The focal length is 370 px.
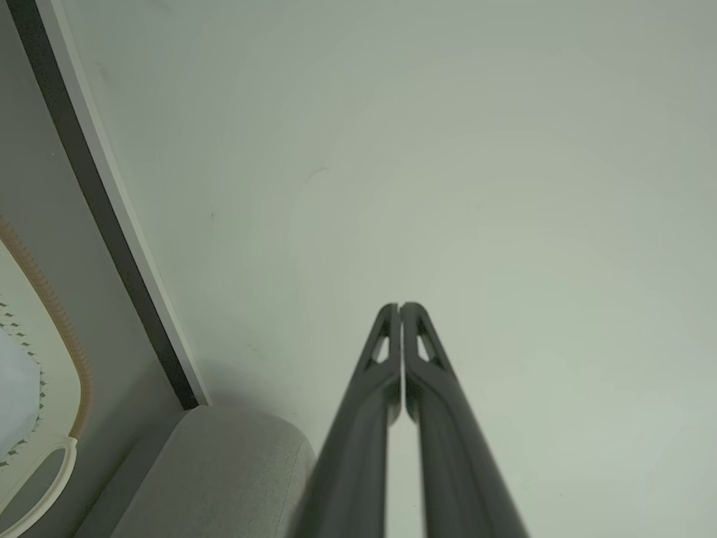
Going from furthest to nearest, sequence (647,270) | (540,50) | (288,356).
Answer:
(288,356)
(647,270)
(540,50)

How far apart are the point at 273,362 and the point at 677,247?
756mm

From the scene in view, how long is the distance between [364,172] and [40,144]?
449mm

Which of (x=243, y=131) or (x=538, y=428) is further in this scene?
(x=538, y=428)

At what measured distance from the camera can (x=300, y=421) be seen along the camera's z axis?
2.780 ft

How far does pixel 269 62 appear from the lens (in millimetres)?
479

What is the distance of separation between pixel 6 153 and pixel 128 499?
0.513 metres

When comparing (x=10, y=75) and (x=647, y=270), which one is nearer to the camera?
(x=10, y=75)

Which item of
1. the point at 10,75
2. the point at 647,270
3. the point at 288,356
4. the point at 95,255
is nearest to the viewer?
the point at 10,75

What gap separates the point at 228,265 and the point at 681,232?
0.739 m

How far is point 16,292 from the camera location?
37.8 cm

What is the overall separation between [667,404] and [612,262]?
0.407 metres

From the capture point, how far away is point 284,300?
674 mm

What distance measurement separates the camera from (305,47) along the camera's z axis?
466mm

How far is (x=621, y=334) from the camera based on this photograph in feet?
2.042

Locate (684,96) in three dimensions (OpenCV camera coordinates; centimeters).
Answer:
(42.5, -22.8, 43.1)

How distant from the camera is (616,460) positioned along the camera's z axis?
80.4 centimetres

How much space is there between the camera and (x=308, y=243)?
60.7 cm

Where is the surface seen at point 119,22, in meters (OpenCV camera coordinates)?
(-0.298, -0.309, 0.477)

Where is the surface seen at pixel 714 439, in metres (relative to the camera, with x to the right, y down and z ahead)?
(0.830, 0.399, 0.729)

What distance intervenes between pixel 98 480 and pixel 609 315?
930 mm

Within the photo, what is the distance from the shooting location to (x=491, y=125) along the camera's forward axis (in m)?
0.483

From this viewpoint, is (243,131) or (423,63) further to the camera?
(243,131)
